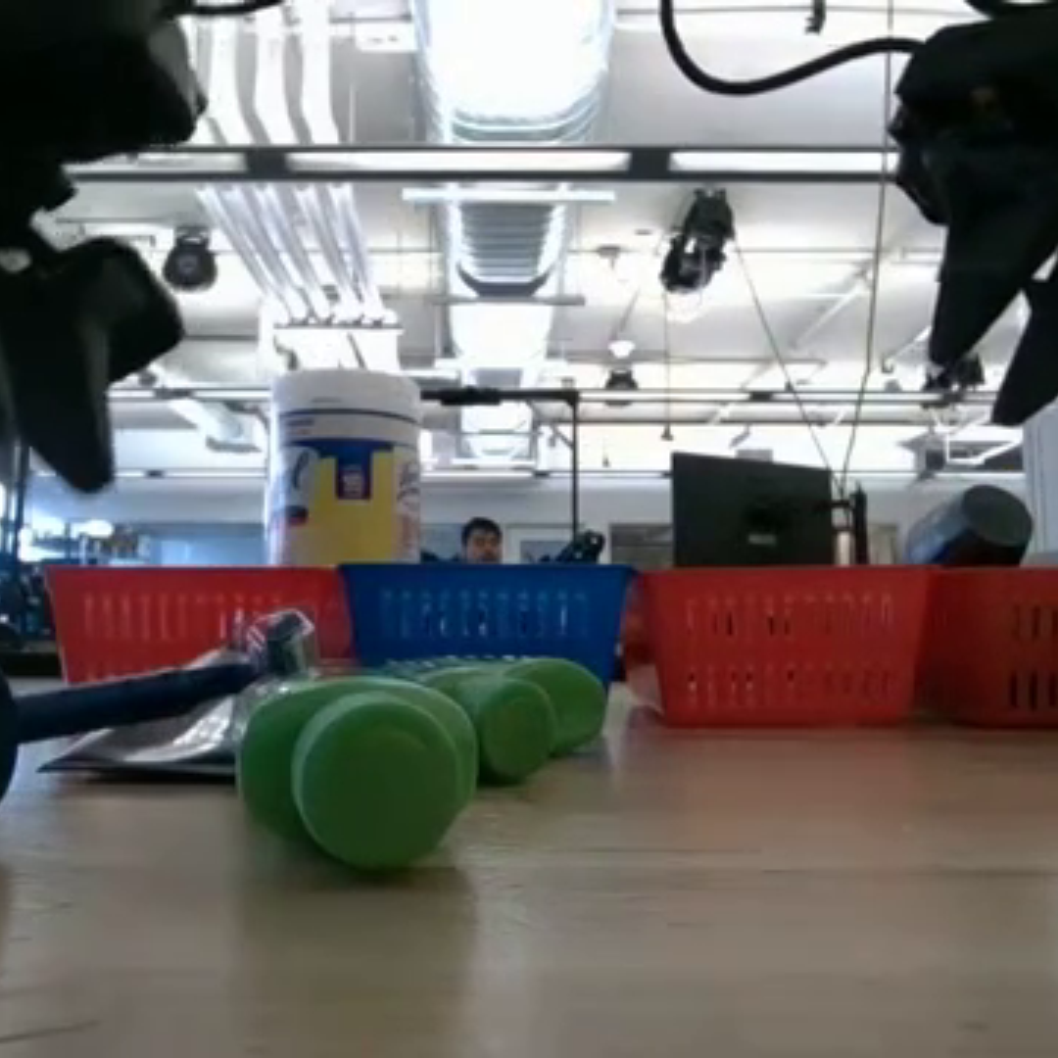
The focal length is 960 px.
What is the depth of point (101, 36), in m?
0.25
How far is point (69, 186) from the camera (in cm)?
29.6
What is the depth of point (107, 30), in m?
0.25
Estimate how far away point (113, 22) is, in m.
0.25
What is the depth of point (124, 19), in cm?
24.9
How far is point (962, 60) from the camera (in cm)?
32.4
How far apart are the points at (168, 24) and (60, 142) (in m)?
0.05
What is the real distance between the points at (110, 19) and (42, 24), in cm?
1.8
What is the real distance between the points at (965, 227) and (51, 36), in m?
0.31
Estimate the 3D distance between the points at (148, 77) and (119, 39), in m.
0.01
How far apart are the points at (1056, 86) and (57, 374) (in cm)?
31.8
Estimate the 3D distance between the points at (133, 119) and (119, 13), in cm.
3.8
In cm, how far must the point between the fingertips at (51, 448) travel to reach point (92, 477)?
2.1
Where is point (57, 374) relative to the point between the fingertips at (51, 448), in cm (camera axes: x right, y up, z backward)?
-1.3, 2.4, -3.3
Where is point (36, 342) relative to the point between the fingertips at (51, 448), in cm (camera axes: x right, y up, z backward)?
-2.2, 3.4, -3.9
